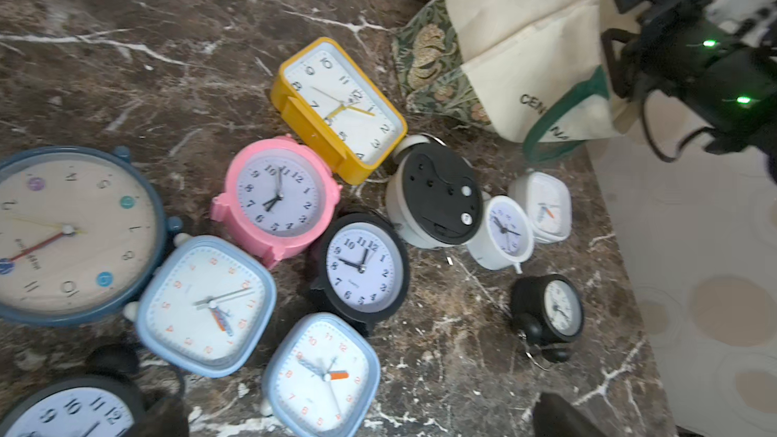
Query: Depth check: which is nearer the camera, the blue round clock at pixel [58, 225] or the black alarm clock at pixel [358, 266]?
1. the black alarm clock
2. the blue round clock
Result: 2
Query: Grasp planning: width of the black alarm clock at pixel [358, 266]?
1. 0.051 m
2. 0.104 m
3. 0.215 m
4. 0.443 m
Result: 2
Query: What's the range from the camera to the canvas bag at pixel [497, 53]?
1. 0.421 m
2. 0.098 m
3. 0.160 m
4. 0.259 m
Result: 1
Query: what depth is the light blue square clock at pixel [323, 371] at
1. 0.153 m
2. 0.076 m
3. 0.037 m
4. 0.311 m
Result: 4
